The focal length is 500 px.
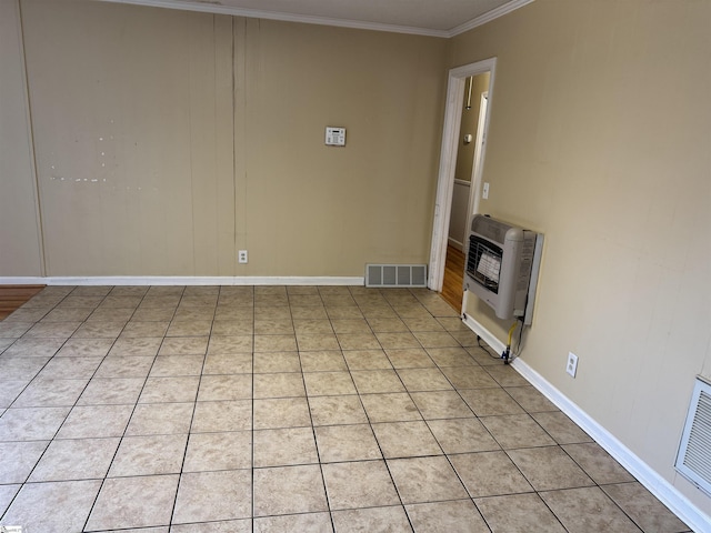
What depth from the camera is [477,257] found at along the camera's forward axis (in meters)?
3.52

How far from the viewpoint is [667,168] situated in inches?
83.4

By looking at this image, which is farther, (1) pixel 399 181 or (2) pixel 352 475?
(1) pixel 399 181

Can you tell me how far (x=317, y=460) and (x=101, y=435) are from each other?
1.03m

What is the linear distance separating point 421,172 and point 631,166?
260cm

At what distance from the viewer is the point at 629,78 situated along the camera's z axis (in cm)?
235

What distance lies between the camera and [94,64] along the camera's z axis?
4.05 m

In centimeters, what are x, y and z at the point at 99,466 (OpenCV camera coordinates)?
(-110, 86, 214)

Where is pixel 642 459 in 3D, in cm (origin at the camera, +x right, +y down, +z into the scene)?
(132, 88, 228)

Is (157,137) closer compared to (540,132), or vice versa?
(540,132)

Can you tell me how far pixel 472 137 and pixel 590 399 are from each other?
435cm

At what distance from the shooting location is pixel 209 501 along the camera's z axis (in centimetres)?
198

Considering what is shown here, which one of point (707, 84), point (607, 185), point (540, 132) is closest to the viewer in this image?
point (707, 84)

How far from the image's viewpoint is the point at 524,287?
312cm

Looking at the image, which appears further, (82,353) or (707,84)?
(82,353)

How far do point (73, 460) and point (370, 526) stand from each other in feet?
4.35

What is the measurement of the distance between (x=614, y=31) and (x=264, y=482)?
2.68m

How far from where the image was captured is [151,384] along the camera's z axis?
2.84 m

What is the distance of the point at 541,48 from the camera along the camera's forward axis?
120 inches

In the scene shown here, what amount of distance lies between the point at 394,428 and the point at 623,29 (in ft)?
7.42

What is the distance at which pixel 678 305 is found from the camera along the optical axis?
208 cm

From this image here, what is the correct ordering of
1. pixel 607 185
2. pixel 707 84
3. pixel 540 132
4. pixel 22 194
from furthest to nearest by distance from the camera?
pixel 22 194, pixel 540 132, pixel 607 185, pixel 707 84

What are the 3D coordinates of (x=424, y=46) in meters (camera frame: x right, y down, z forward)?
(0.63, -2.01, 4.52)
